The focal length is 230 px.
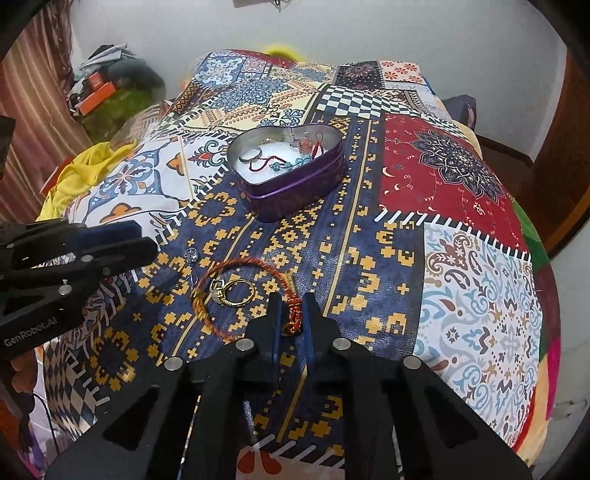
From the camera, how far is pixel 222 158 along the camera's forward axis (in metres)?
0.230

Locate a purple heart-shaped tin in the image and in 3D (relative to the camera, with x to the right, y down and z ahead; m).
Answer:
[295, 196], at (0.005, -0.033, 0.156)

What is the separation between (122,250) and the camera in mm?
107

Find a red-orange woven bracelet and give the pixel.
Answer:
[219,269]

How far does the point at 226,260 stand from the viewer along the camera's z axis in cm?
14.8

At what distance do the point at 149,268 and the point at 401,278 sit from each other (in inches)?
6.66

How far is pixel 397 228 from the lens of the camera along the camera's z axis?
141 mm

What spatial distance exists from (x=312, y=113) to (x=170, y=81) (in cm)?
165.5

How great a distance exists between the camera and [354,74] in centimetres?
51.3

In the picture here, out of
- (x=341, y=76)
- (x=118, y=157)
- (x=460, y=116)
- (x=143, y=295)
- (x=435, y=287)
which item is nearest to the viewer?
(x=435, y=287)

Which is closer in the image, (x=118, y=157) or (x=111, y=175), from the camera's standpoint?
(x=111, y=175)

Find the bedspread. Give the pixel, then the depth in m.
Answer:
(461,259), 0.115 m

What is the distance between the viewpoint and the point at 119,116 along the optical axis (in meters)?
1.037

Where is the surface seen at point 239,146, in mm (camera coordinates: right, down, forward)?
(-45, -91, 194)

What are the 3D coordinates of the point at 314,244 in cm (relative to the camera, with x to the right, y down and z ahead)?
(1.7, 0.0, 14.3)

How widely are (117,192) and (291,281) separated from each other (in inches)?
7.75

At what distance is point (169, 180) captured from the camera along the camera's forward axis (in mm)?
206

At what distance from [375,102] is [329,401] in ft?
1.159

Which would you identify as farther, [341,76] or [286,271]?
[341,76]

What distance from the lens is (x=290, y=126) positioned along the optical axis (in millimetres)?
247

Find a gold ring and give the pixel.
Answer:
(240, 294)
